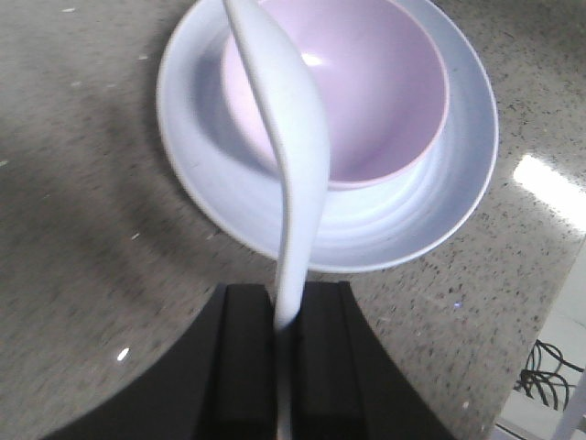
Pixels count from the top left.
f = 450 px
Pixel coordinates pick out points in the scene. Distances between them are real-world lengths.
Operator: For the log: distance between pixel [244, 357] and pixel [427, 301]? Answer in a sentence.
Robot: The direct distance between pixel [244, 357] and pixel [427, 301] works out to 23.5 centimetres.
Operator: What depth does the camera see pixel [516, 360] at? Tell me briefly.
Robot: In camera coordinates, pixel [516, 360] has a depth of 29.2 centimetres.
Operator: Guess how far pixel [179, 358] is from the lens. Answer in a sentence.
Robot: Relative to the camera, pixel [179, 358] sits at a depth of 8.1 centimetres.
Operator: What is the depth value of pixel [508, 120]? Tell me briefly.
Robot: The camera sees pixel [508, 120] at a depth of 35.3 centimetres.
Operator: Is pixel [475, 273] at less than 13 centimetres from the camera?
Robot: No.
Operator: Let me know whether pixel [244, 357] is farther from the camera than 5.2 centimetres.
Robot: Yes.
